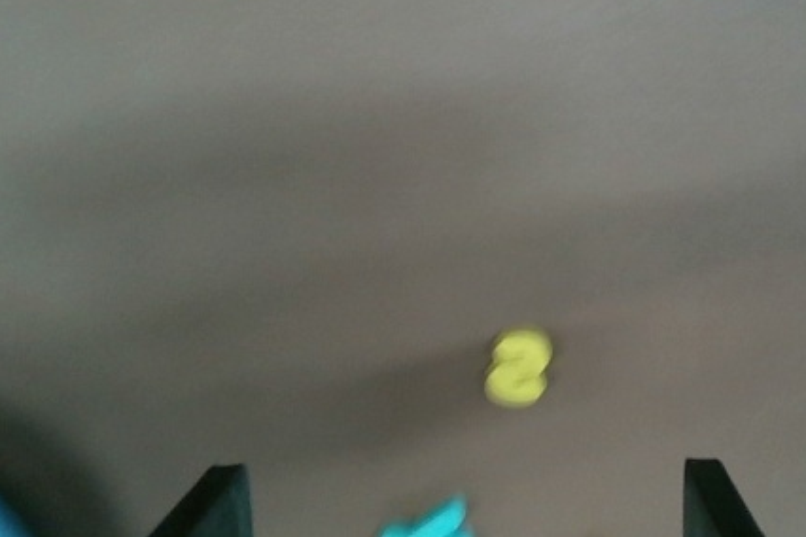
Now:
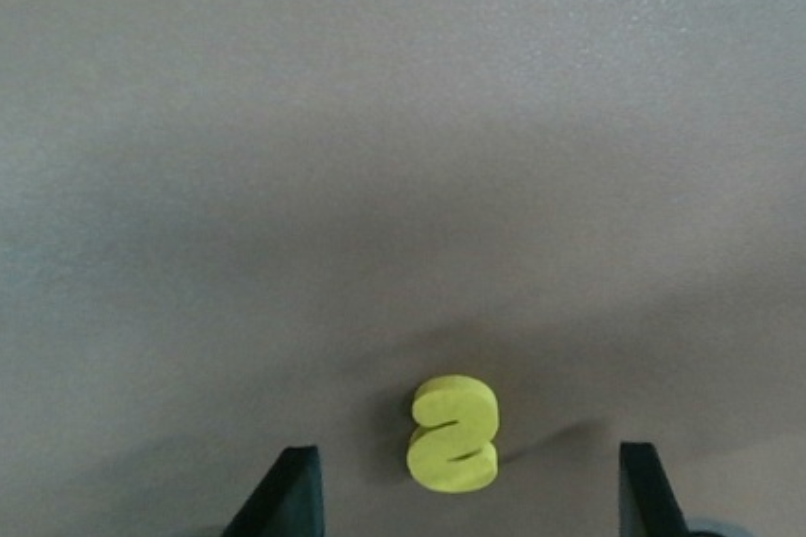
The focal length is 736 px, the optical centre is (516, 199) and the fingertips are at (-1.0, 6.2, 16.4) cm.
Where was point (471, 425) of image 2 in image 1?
[532, 358]
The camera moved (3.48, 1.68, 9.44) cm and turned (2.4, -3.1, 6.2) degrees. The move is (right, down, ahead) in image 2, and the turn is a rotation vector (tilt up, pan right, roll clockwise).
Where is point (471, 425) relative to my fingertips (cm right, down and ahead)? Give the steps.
Same point in image 1: (532, 358)
Lens distortion: small
Without the rotation = (532, 358) rotated by (-2.4, 3.1, -6.2) degrees = (591, 386)
Disparity in x = 591 - 471 = 120 px
Pixels from centre = 591 - 516 = 75 px
Depth = (focal length · move right - pixels from centre · move ahead) / disparity = (736 · 3.48 - 75 · 9.44) / 120 = (2561.28 - 708) / 120 = 1853.28 / 120 = 15.4 cm
Right of the camera = (x - centre x) · depth / focal length = (471 - 516) · 15.4 / 736 = -0.9 cm
Down from the camera = (y - centre y) · depth / focal length = (425 - 199) · 15.4 / 736 = 4.7 cm
From the fingertips = (right, down, depth) - fingertips = (-0.9, 4.7, 15.4) - (-1.0, 6.2, 16.4) = (0.1, -1.5, -1.0) cm
Between the fingers? maybe
